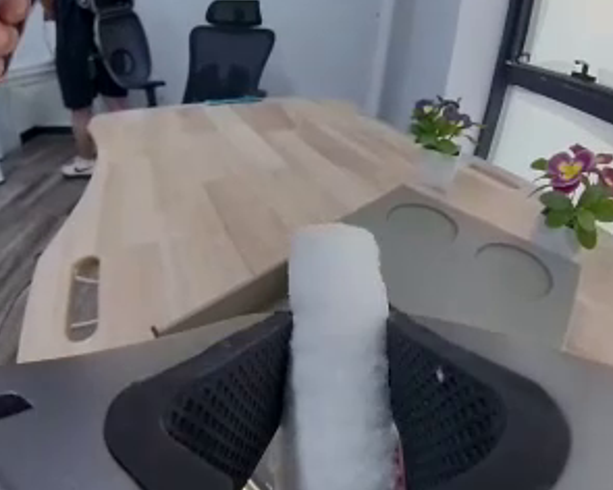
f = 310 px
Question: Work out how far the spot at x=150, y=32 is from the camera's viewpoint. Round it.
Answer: 191 cm or so.

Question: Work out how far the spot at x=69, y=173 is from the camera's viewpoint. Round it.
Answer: 179 cm or so.

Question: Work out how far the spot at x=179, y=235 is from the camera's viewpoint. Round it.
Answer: 37 cm or so.

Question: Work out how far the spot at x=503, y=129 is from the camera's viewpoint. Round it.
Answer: 130 cm or so.

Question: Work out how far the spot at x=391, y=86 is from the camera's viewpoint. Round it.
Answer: 185 cm or so.

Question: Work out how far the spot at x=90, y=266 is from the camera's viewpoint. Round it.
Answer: 33 cm or so.

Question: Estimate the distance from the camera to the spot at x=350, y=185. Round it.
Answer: Estimated at 49 cm.

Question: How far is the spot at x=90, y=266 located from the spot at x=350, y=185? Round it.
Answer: About 37 cm.

